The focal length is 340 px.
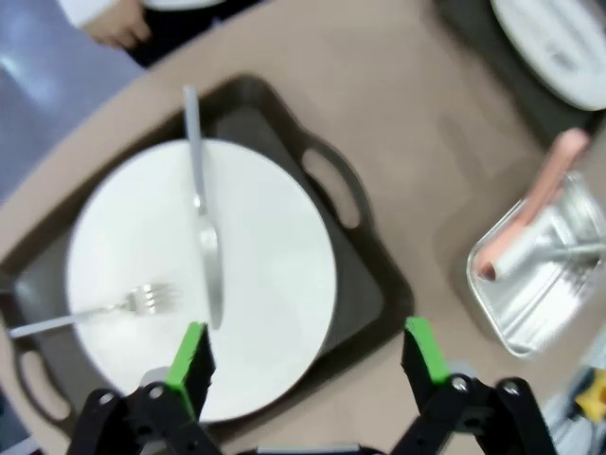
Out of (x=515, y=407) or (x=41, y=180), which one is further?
(x=41, y=180)

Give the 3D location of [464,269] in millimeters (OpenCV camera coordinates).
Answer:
(164, 37, 322)

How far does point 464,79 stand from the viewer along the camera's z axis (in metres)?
0.350

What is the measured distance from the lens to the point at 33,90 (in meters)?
1.184

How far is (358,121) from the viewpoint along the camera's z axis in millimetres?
337

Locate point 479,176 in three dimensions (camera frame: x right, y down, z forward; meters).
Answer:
(0.192, -0.061, 0.336)

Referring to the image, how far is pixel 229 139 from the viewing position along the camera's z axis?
32.5cm

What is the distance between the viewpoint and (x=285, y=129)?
0.320 metres

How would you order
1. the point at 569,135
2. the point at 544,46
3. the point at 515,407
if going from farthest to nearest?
the point at 544,46
the point at 569,135
the point at 515,407

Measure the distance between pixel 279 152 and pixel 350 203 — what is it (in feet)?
0.278

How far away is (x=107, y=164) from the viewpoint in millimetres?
297

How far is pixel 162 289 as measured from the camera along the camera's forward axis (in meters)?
0.297

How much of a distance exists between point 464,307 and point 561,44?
0.435 metres

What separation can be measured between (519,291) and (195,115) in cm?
38.1

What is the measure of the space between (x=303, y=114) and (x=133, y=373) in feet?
1.006

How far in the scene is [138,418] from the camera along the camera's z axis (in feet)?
0.281

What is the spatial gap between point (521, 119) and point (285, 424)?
0.435 meters

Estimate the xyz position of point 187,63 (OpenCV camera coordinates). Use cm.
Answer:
(-12.9, -18.9, 33.8)

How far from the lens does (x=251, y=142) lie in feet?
1.074

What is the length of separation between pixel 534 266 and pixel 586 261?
0.071 m

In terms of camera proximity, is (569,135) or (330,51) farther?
(330,51)

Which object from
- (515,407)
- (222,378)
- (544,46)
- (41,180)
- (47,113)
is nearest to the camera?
(515,407)

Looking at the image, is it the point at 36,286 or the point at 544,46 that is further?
the point at 544,46
